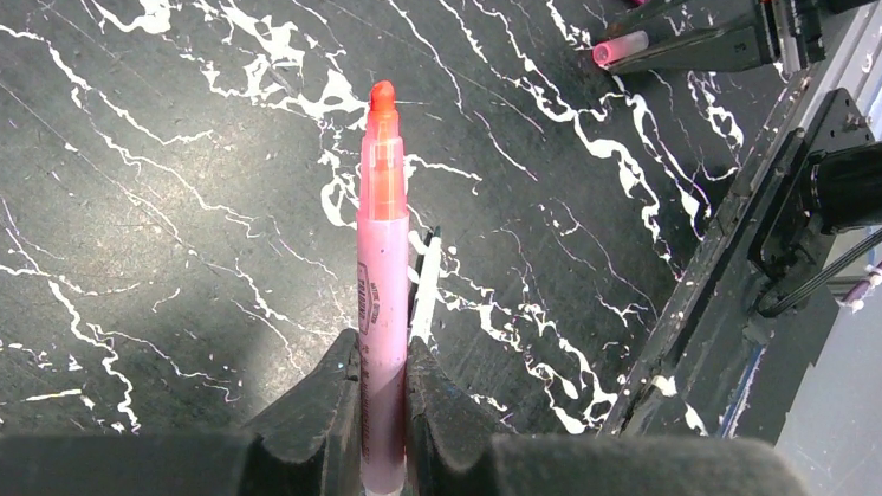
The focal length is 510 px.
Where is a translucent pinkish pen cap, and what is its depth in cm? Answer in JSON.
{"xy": [618, 47], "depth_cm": 31.0}
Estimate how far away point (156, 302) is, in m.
0.206
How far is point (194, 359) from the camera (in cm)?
21.1
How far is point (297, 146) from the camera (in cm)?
23.4
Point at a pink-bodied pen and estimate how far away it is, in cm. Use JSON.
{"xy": [381, 216], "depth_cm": 10.0}
